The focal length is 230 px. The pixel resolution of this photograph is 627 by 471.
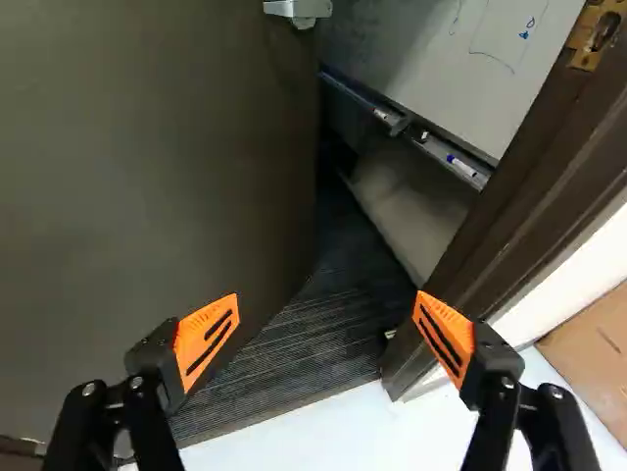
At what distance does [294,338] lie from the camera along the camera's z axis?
3.310 ft

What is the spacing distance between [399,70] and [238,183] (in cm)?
86.0

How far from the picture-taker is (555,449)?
8.1 cm

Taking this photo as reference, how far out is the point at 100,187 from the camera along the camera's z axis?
0.356m

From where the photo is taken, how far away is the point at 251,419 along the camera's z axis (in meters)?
0.802

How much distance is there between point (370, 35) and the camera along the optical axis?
1.078 metres

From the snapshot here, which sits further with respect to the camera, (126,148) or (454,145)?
(454,145)

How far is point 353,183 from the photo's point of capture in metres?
1.773

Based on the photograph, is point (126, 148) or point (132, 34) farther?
point (126, 148)

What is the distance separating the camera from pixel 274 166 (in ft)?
2.123

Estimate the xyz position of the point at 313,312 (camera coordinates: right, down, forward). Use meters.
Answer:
(-0.041, 0.318, 1.094)

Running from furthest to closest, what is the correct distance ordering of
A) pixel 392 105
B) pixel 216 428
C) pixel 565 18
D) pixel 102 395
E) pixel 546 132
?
pixel 392 105 → pixel 216 428 → pixel 565 18 → pixel 546 132 → pixel 102 395

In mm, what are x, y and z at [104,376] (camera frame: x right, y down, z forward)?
(-486, 293, 504)

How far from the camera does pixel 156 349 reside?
0.110m

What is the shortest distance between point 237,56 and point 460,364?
0.573m

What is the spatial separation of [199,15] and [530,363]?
153.1cm

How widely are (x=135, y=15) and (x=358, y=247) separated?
123.6cm

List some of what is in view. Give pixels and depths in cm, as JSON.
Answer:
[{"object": "narrow ledge", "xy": [431, 146], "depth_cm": 83.6}, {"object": "whiteboard", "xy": [470, 58], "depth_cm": 66.5}]
